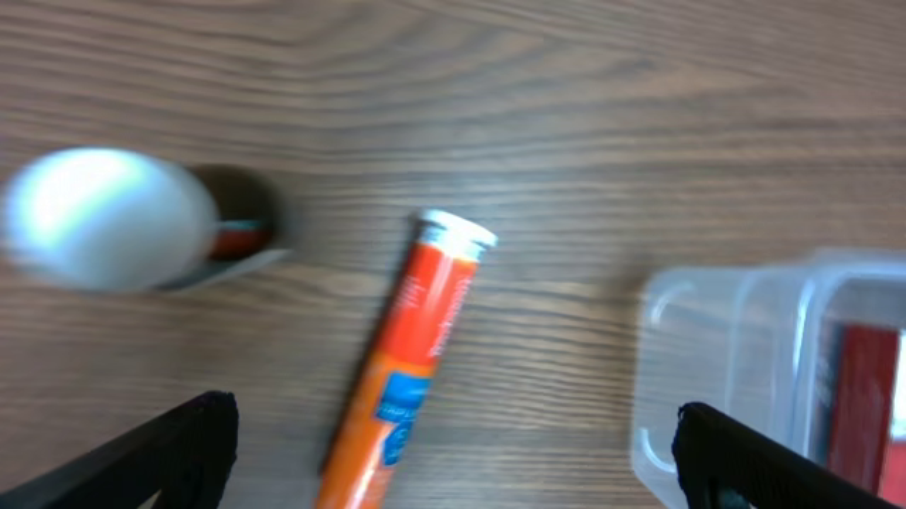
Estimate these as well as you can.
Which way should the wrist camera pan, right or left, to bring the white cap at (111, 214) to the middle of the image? Left
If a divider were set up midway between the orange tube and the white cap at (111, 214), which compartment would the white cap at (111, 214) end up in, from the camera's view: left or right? Left
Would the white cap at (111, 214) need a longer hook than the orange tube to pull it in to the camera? No
